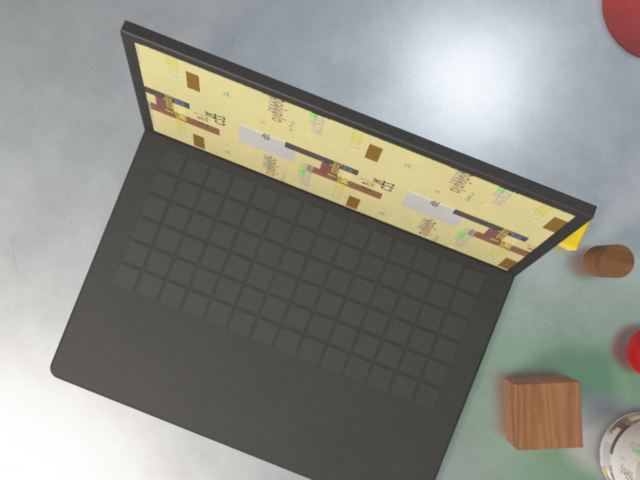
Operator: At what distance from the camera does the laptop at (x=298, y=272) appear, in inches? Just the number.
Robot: 33.0
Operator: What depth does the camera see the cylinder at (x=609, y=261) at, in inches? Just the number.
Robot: 31.4
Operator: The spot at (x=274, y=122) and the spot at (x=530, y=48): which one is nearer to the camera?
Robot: spot at (x=274, y=122)
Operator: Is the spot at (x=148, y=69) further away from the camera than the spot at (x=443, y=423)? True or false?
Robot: False.
